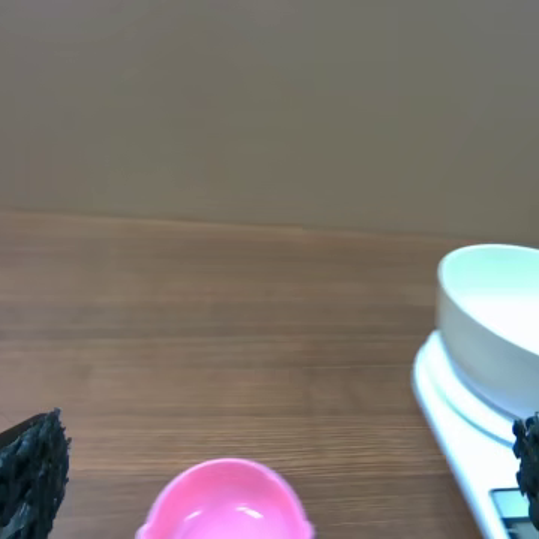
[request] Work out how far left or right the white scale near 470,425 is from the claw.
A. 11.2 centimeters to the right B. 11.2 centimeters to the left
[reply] A.
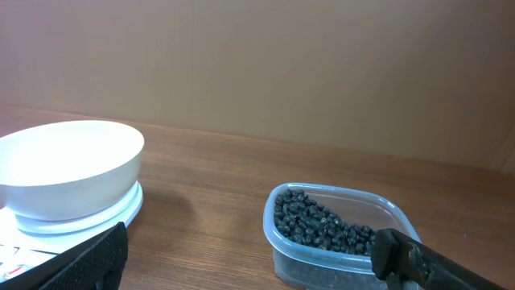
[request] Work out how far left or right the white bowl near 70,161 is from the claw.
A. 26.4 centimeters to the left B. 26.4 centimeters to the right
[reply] A.
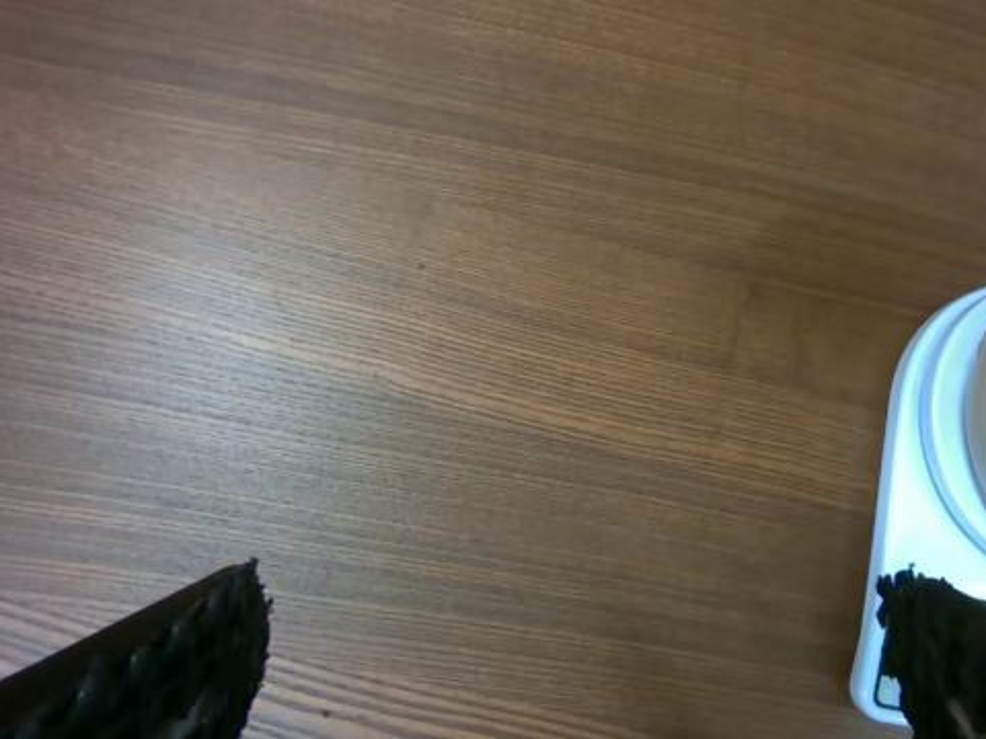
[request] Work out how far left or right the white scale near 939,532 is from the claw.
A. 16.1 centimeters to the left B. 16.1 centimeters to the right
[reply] B.
